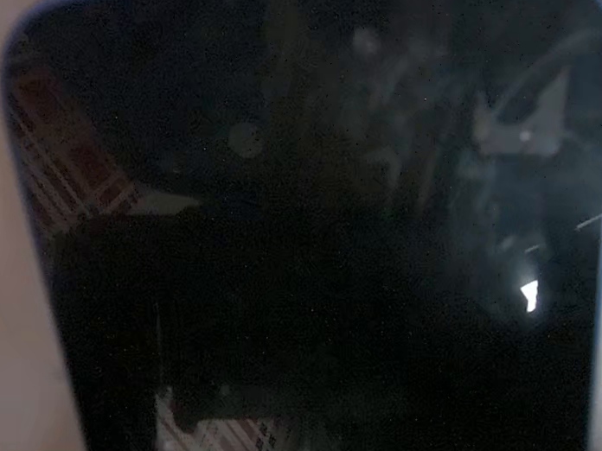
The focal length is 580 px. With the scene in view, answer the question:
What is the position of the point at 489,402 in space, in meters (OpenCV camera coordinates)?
(0.027, 0.023, 0.081)

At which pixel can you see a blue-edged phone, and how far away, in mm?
(304, 197), 73 mm

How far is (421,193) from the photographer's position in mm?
72

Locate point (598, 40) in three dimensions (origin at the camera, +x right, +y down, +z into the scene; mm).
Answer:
(34, -20, 64)

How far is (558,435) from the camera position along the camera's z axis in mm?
83

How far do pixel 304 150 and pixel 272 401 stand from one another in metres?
0.034

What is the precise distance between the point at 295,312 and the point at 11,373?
47 mm

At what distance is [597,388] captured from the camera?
8.9 centimetres

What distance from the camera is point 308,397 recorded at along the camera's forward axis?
0.083 m

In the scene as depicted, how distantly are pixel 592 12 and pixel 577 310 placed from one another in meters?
0.036

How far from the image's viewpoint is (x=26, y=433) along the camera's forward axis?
0.096 meters

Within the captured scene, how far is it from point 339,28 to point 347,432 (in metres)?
0.052

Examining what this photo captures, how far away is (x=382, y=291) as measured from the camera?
0.077 metres

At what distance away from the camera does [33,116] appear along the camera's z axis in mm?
73

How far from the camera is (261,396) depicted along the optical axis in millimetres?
83
